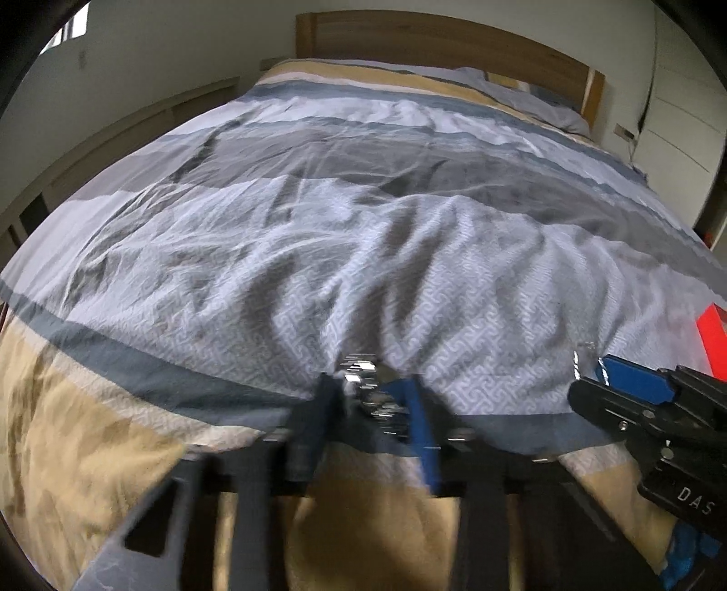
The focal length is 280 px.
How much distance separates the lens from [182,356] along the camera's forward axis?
107mm

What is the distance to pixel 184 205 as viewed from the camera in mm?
197

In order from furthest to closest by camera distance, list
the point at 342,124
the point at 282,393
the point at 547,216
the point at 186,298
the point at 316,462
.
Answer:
the point at 342,124
the point at 547,216
the point at 186,298
the point at 282,393
the point at 316,462

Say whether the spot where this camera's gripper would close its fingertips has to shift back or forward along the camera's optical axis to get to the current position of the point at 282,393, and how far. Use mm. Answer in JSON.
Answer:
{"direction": "back", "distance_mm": 29}

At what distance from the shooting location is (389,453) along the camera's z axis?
0.10m

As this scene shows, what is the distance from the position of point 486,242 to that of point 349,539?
186mm

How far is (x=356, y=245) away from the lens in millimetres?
162

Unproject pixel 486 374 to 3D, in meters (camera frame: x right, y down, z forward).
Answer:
(0.054, 0.030, 0.119)

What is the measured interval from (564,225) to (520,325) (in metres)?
0.16

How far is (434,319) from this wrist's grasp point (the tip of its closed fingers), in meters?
0.04

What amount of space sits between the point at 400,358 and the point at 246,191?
19.0cm

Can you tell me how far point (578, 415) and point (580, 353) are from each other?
3.9cm

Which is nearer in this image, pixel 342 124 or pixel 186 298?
pixel 186 298

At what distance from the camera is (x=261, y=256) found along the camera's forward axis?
0.502ft

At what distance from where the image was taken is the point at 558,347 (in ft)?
0.42

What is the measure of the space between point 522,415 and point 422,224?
14.0 cm

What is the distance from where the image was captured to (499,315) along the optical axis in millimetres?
140

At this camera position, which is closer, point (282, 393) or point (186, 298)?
point (282, 393)

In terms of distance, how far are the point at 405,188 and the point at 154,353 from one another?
0.721 ft

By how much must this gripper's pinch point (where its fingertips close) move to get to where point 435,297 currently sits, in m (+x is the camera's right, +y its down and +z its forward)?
(0.034, -0.041, 0.014)

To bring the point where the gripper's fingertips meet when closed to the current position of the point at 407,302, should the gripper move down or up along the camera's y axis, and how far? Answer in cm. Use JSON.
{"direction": "up", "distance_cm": 3.8}

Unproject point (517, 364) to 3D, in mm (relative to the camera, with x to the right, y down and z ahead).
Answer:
(72, 27, 122)

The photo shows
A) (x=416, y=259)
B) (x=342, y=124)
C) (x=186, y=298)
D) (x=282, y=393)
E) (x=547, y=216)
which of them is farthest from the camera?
(x=342, y=124)

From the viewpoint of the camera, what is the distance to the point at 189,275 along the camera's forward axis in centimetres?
13.9

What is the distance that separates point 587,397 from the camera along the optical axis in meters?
0.10

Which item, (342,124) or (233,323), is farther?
(342,124)

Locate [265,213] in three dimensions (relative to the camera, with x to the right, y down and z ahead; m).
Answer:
(-0.076, -0.070, 0.186)
